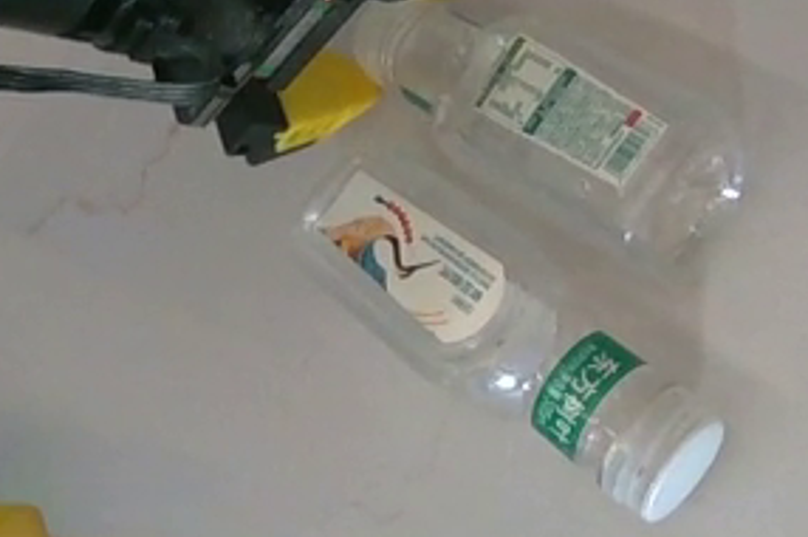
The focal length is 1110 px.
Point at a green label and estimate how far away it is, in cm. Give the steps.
Pixel: (600, 363)
Opposite edges: (547, 435), (615, 341)
Span in the image = √((615 − 547)² + (435 − 341)²) = 116 px
True span ≈ 3.6 cm
Distance from the camera = focal length × true span ÷ span in the image = 1110 × 3.6 ÷ 116 = 34.4 cm
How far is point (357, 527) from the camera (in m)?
0.409
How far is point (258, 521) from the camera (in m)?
0.428
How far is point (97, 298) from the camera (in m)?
0.510
